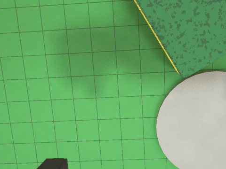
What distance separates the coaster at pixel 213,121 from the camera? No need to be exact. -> 0.22 meters
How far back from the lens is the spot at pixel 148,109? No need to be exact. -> 0.22 meters
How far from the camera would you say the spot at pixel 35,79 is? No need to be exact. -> 0.23 meters
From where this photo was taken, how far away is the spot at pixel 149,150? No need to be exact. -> 0.23 meters
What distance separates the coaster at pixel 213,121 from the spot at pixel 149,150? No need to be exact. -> 0.06 meters
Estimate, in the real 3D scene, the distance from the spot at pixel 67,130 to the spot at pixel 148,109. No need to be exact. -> 0.07 meters
